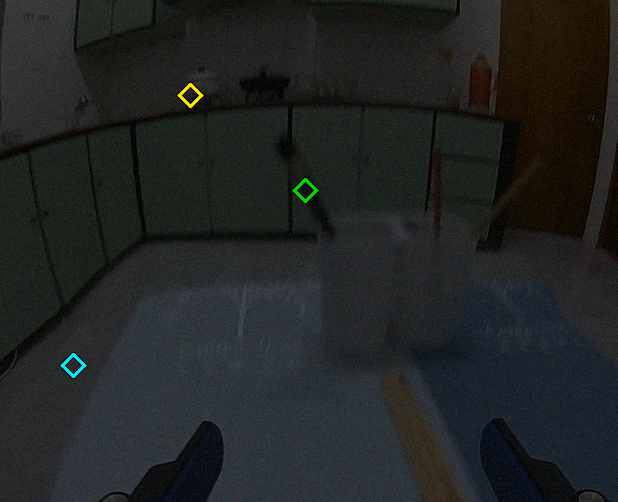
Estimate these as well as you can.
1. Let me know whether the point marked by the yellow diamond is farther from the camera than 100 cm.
Yes.
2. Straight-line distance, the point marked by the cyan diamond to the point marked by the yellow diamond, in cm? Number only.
164.2
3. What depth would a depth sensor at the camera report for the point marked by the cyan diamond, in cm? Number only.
114.5
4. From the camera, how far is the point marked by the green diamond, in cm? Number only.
29.6
